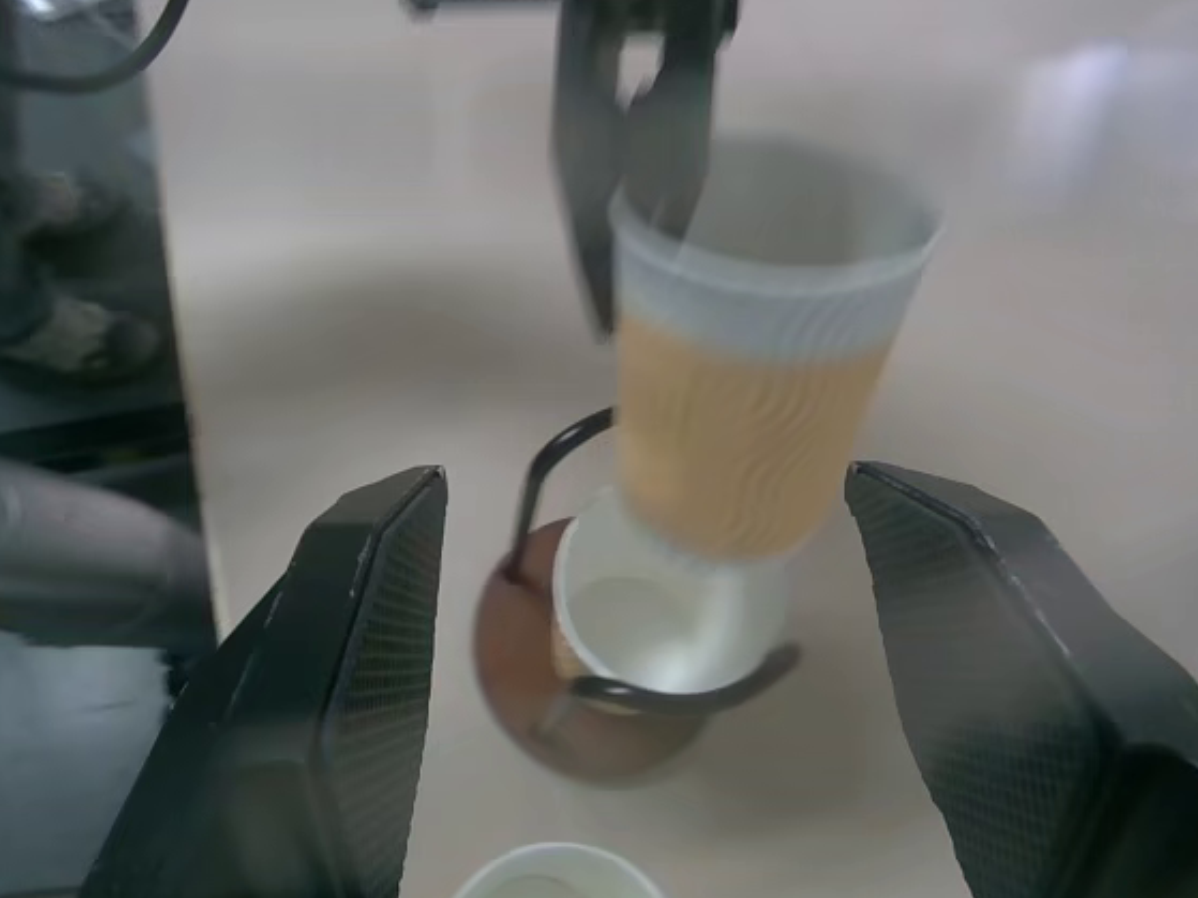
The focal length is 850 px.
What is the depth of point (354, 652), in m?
0.066
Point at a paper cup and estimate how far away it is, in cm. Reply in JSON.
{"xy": [757, 326], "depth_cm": 16.5}
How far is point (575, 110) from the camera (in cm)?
17.2
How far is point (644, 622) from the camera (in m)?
0.341
